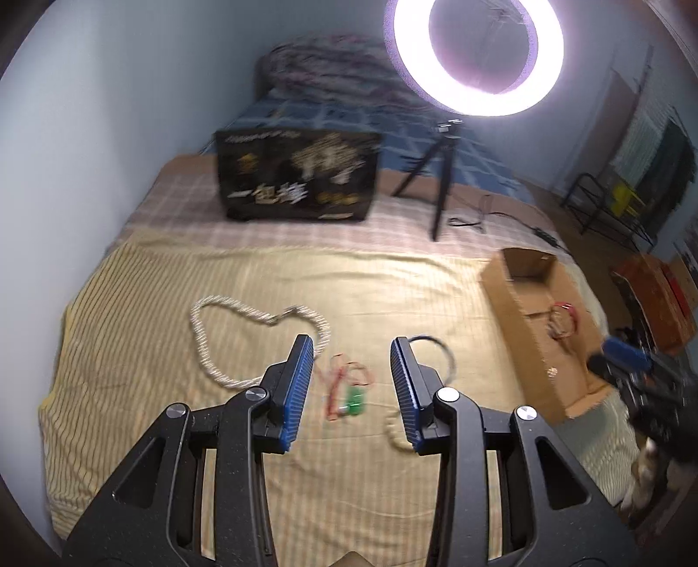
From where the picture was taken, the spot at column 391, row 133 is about 800 mm away.
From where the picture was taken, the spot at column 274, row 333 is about 285 mm away.
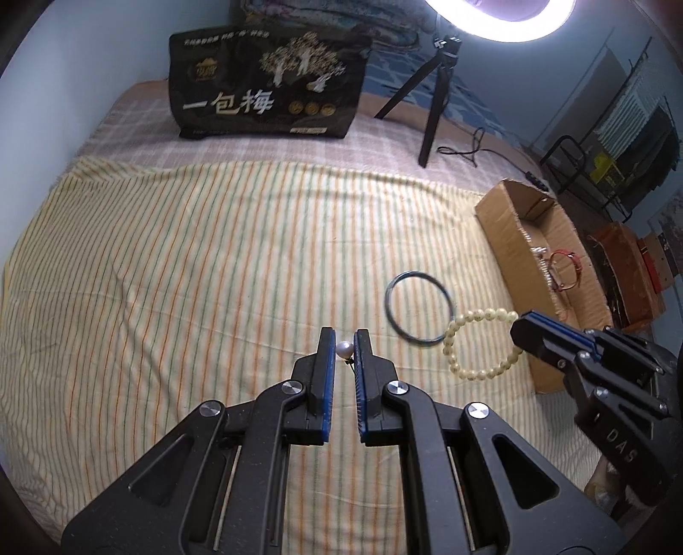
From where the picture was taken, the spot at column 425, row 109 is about 474 mm away.
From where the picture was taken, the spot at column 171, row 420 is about 135 mm away.
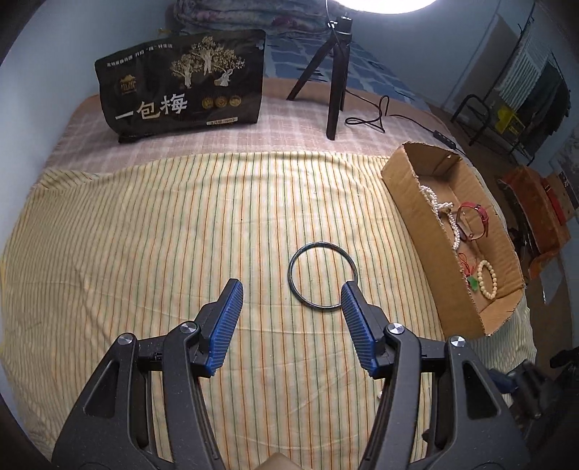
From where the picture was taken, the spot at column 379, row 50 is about 1178 mm away.
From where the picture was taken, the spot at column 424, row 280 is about 229 mm away.
